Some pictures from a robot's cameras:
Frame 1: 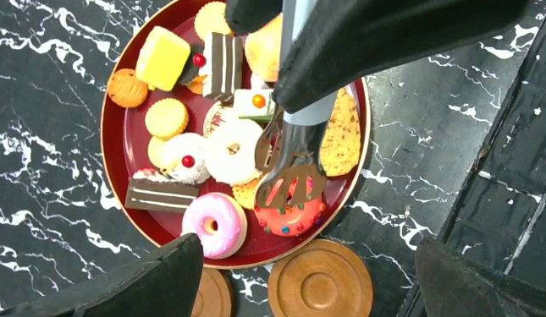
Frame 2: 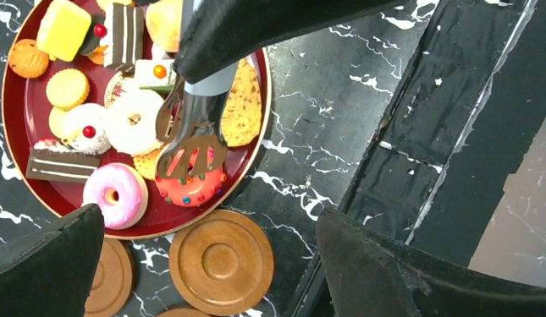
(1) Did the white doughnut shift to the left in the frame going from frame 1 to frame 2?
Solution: yes
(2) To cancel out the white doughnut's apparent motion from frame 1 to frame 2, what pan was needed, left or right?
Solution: left
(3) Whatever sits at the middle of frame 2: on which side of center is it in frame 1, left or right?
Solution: right
